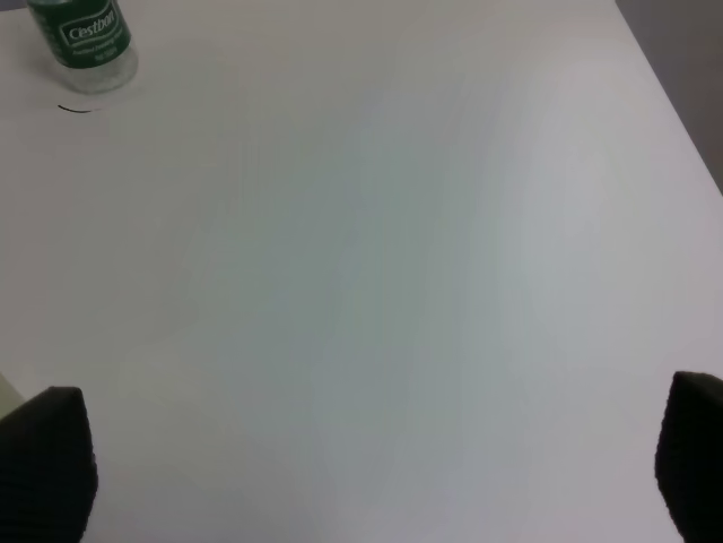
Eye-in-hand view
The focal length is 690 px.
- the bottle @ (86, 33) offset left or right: 6.7 inches left.
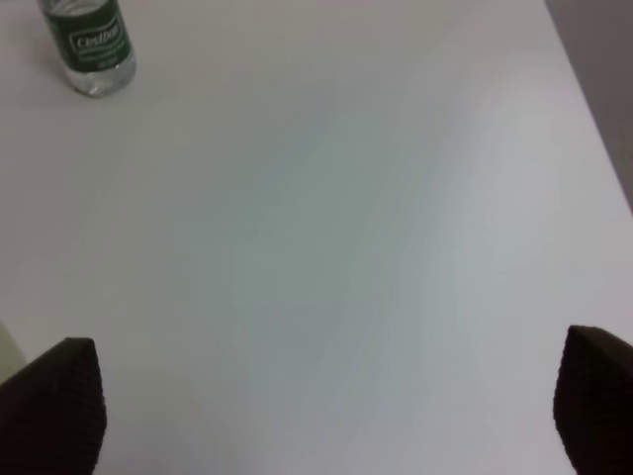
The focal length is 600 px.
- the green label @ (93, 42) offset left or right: 6.3 inches left.
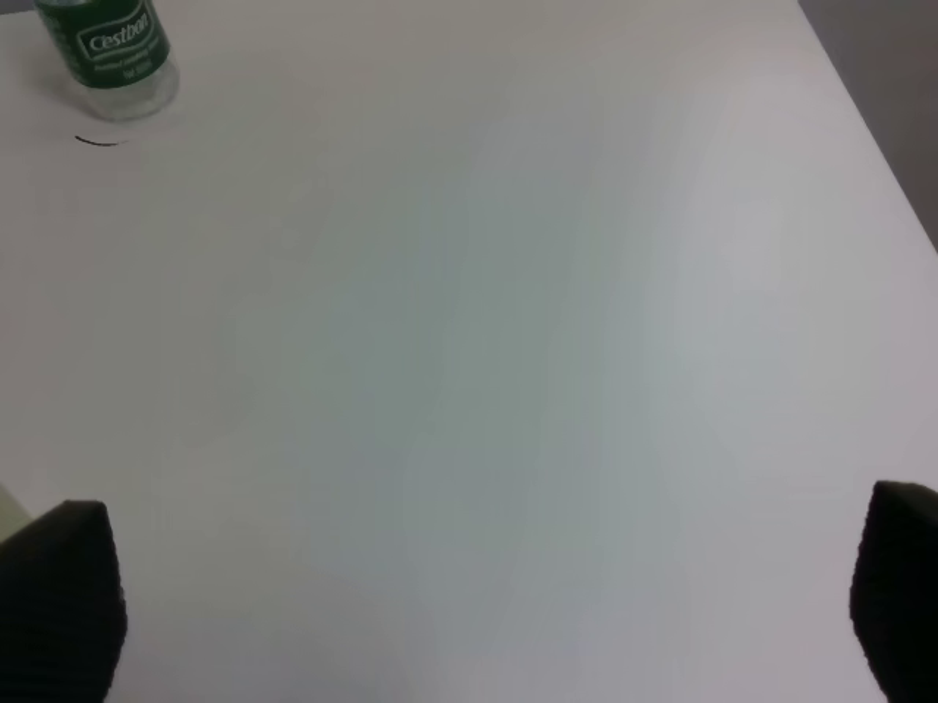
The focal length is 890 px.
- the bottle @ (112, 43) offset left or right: 6.7 inches left.
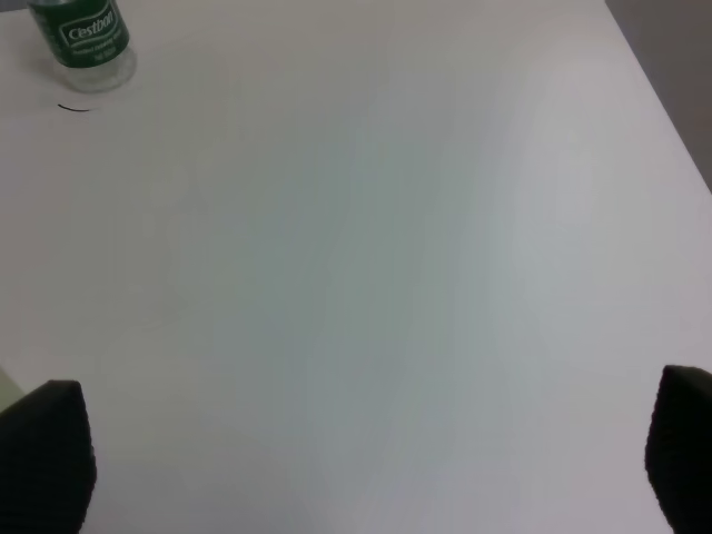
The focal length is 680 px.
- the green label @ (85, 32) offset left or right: 6.7 inches left.
